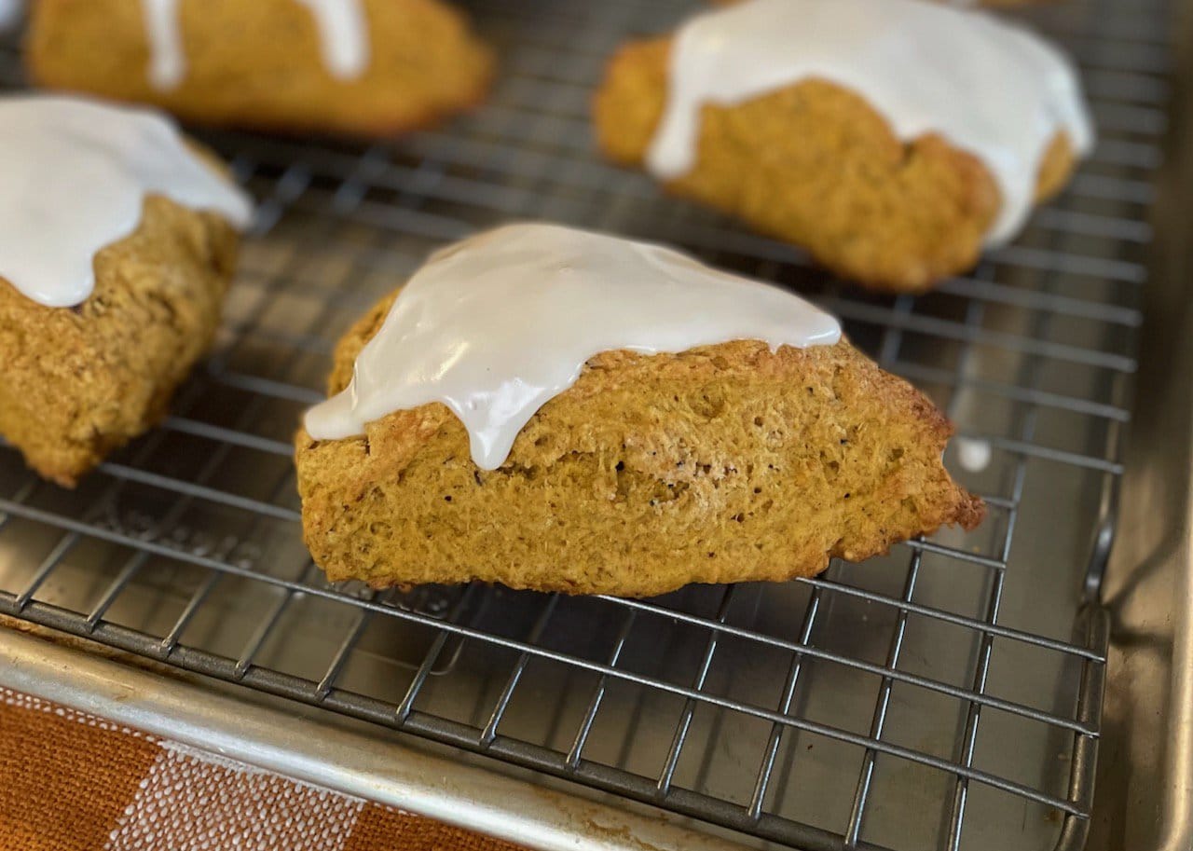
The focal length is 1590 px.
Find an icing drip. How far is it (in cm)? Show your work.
Position in the image: (545, 328)
Endpoints: (309, 411), (821, 310)
Size in pixels = √((821 - 309)² + (411 - 310)²) = 522 px
Physical size ≈ 8.2 cm
Distance from the camera = focal length × physical size / size in pixels = 1590 × 8.2 / 522 = 25.0 cm
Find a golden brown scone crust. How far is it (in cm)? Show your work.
Position in the image: (638, 477)
Endpoints: (305, 506), (939, 454)
Size in pixels = √((939 - 305)² + (506 - 454)²) = 636 px
Physical size ≈ 9.9 cm
Distance from the camera = focal length × physical size / size in pixels = 1590 × 9.9 / 636 = 24.8 cm
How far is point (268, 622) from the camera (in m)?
0.259
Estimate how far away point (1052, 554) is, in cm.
27.5
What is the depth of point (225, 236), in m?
0.304
